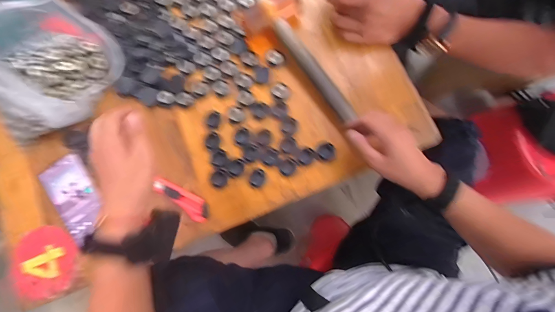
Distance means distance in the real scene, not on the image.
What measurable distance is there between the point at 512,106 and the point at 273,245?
0.72 metres

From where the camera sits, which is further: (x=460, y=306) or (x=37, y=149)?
(x=37, y=149)

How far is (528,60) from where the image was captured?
45.6cm

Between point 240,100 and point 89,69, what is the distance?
290mm

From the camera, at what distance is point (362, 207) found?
0.92 meters

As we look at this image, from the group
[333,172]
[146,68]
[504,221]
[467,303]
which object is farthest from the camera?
[146,68]

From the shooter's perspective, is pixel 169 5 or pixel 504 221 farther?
pixel 169 5

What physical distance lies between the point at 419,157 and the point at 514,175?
56.6cm

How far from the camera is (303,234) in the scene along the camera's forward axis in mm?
938

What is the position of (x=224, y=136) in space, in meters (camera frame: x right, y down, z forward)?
(-0.094, -0.035, 0.493)

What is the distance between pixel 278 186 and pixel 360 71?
0.25m

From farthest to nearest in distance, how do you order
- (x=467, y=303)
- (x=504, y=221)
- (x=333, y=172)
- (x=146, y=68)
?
1. (x=146, y=68)
2. (x=333, y=172)
3. (x=504, y=221)
4. (x=467, y=303)

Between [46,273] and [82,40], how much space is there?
0.42m

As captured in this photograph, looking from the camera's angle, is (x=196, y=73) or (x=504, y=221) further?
(x=196, y=73)

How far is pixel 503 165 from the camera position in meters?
0.75

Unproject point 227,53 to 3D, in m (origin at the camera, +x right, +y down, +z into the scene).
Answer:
(-0.093, -0.192, 0.520)

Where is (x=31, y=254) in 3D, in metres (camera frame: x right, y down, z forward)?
(-0.425, 0.170, 0.482)

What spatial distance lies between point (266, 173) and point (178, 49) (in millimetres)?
288

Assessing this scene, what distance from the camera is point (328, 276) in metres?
0.53

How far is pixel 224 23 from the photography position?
53.5 centimetres

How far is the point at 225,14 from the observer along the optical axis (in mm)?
540

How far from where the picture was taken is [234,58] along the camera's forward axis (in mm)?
519

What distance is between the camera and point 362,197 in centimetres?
94.6
